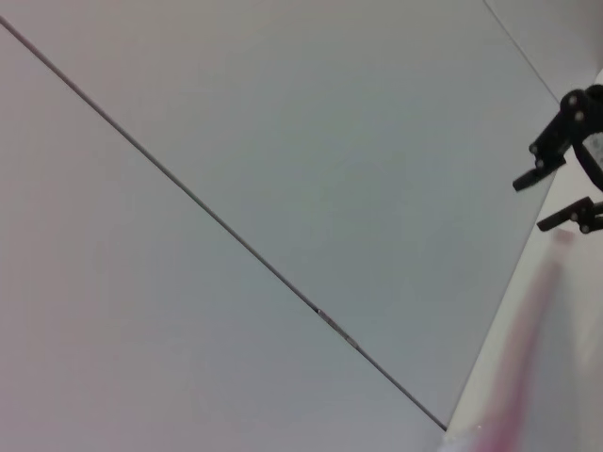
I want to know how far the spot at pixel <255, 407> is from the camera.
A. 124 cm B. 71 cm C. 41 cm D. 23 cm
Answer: C. 41 cm
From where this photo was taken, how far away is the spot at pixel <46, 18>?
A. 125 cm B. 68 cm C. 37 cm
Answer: C. 37 cm
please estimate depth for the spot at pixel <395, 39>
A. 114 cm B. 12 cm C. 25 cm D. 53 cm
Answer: D. 53 cm
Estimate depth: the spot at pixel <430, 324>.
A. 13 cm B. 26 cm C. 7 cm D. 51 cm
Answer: D. 51 cm
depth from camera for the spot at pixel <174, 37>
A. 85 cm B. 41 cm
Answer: B. 41 cm
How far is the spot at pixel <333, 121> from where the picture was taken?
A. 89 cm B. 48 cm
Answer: B. 48 cm
